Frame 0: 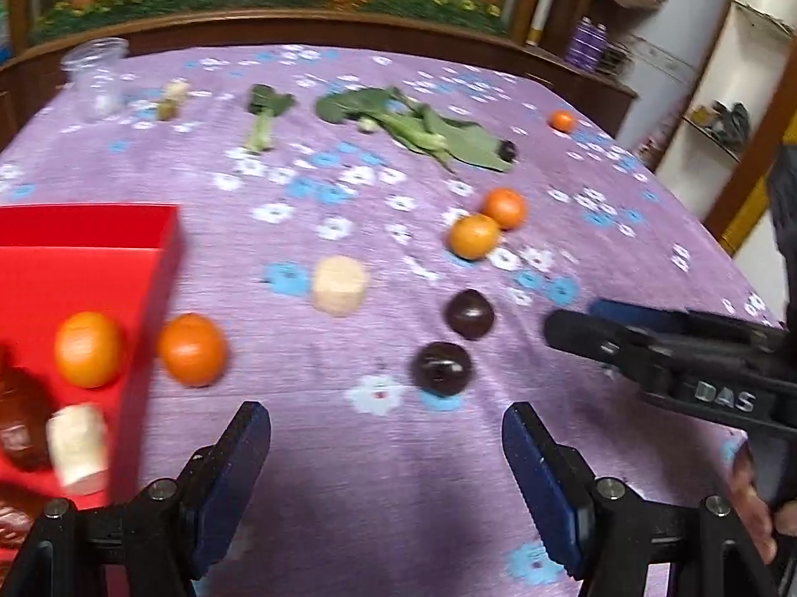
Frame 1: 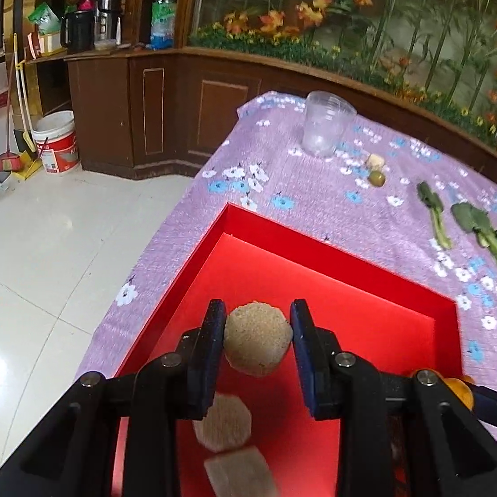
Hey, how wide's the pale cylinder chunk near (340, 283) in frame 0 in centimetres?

3.0 cm

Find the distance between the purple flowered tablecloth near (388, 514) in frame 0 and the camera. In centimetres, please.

14.6 cm

